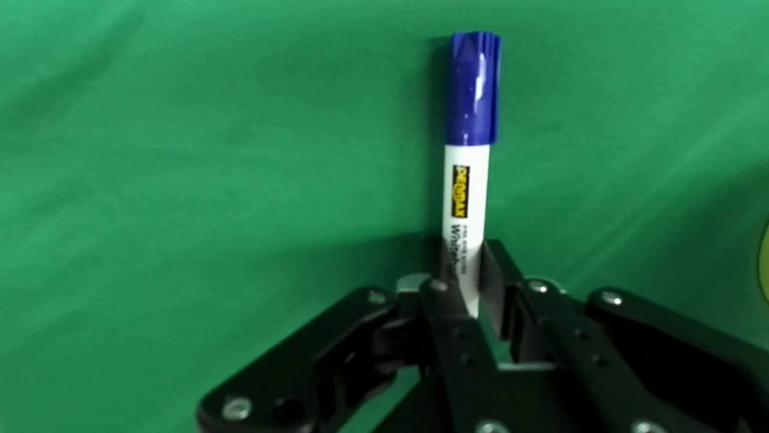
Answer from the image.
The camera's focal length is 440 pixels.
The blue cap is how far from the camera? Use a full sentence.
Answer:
The distance between the lens and the blue cap is 14.8 cm.
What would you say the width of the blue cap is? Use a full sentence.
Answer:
The real width of the blue cap is roughly 1.6 cm.
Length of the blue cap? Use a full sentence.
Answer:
From one end to the other, the blue cap is roughly 3.6 cm.
